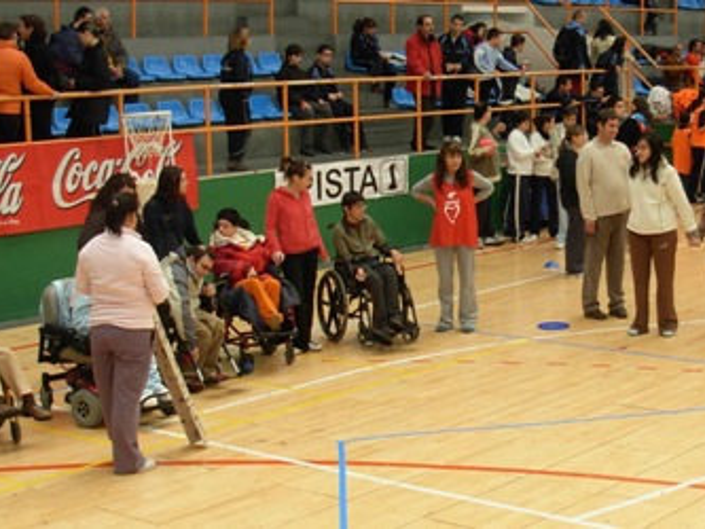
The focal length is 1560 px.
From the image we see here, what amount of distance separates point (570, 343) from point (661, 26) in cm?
1684

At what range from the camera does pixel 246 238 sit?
39.8 feet

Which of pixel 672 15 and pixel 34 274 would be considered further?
pixel 672 15

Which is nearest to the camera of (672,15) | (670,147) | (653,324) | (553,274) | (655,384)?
(655,384)

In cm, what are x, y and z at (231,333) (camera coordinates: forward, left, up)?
(1281, 98, -56)

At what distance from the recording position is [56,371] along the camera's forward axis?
12096 mm

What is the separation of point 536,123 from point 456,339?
581cm

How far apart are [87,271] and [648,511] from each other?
342 centimetres

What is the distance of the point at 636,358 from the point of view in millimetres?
12036

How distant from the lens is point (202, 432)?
9.70 m

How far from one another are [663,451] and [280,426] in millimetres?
2520

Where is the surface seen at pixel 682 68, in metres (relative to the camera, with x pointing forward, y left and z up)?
(22.43, -4.81, 2.86)

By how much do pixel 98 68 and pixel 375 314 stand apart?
453cm

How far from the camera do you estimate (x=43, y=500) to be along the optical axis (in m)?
8.74

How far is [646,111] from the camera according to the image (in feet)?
68.3

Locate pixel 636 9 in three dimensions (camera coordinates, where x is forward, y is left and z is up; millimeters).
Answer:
(26467, -4864, 4385)

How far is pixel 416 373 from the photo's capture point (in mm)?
11756

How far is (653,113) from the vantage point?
22986mm

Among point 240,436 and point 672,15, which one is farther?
point 672,15

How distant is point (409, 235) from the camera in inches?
714

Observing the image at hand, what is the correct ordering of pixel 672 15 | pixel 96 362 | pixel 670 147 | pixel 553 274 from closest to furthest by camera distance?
1. pixel 96 362
2. pixel 553 274
3. pixel 670 147
4. pixel 672 15

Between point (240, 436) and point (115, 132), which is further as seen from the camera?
point (115, 132)

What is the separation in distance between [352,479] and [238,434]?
1.35 metres
